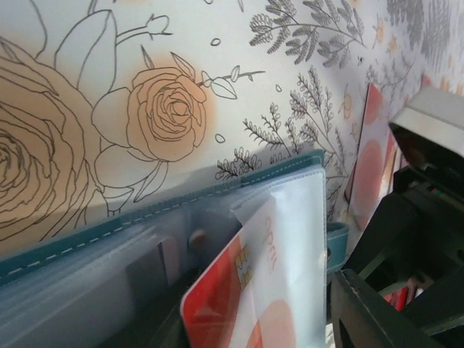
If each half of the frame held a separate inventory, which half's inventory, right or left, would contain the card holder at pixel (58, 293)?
left
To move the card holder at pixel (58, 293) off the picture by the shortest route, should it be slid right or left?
left
